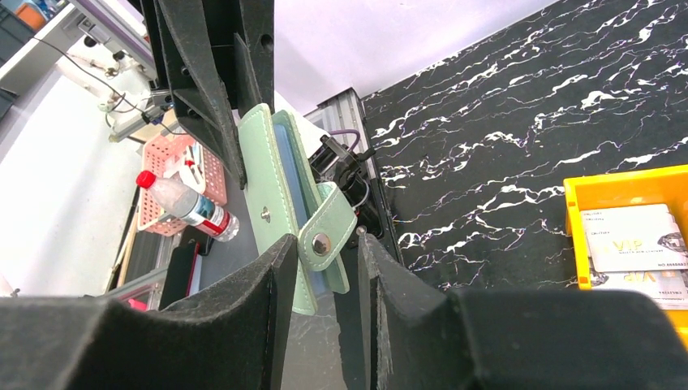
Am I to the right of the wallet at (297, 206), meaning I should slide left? yep
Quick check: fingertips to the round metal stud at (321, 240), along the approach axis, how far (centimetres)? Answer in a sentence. For the fingertips to be even with the round metal stud at (321, 240), the arm must advance 1.3 centimetres.
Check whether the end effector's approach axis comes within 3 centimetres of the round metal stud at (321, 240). yep
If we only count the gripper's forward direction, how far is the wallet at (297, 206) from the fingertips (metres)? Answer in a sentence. The gripper's remaining advance to be level with the wallet at (297, 206) is 0.026 metres.
